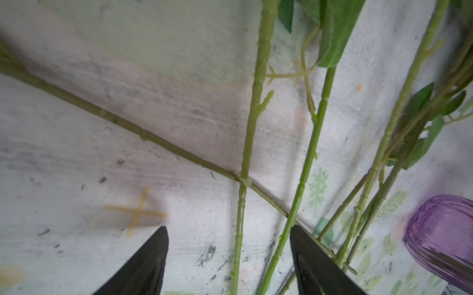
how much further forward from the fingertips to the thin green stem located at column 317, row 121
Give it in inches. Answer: 1.6in.
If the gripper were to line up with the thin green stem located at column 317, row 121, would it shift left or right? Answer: Right.
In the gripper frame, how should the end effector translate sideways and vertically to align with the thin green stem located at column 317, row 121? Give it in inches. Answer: Right 2.2in, up 2.0in.
